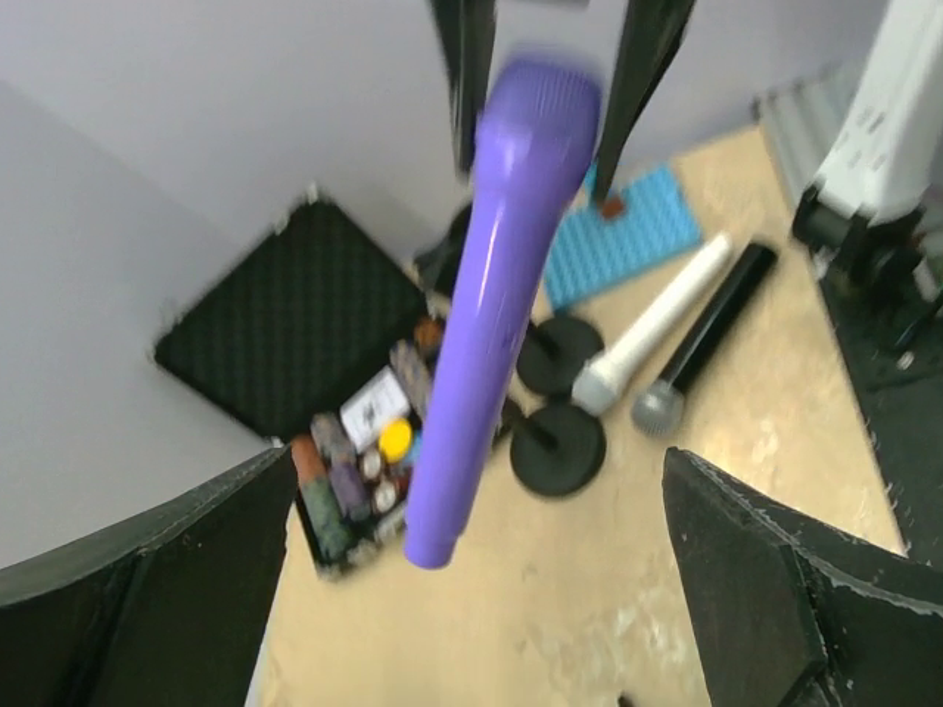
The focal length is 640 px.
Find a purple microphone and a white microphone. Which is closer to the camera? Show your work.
Purple microphone: pixel (540, 117), depth ≈ 22.2 cm
White microphone: pixel (609, 371), depth ≈ 65.2 cm
Compare the depths: 22.2 < 65.2
Answer: purple microphone
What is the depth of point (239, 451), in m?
0.854
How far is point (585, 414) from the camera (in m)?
0.678
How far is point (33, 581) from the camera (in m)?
0.075
